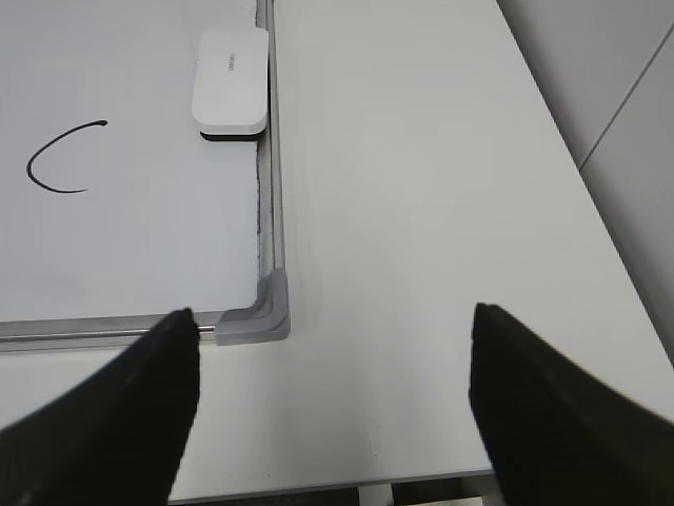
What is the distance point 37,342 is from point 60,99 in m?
0.235

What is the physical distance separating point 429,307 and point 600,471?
308mm

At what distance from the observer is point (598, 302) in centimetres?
38.7

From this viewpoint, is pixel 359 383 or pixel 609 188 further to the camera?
pixel 609 188

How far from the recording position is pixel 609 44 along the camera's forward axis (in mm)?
439

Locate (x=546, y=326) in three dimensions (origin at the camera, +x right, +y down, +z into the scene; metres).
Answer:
(0.148, 0.066, 0.372)

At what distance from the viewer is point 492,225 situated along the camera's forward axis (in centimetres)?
42.4

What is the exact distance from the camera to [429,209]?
16.88 inches

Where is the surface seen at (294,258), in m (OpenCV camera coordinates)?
(-0.034, 0.019, 0.392)

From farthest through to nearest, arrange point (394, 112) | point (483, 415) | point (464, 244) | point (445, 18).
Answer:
point (445, 18) > point (394, 112) > point (464, 244) > point (483, 415)

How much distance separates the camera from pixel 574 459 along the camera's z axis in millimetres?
76

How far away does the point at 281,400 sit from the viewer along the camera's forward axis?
328 millimetres

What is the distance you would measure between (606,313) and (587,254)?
52 millimetres

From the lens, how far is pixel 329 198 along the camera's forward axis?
42.8 centimetres

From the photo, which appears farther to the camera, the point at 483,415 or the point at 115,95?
the point at 115,95

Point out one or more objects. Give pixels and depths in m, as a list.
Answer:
- eraser (231, 80): 0.451 m
- blackboard (269, 211): 0.402 m

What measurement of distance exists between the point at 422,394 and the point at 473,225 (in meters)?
0.151

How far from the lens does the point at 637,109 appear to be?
1.341ft
